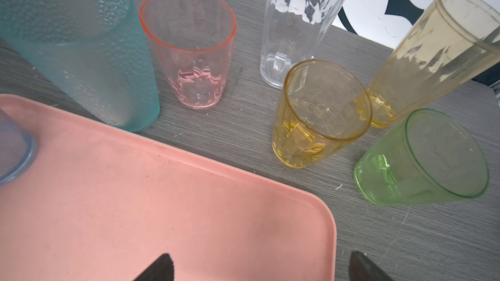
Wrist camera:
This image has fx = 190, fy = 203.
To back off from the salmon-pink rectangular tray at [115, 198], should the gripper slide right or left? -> right
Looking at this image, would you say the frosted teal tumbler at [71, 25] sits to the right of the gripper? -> no
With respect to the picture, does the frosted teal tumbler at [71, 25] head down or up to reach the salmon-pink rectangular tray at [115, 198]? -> down
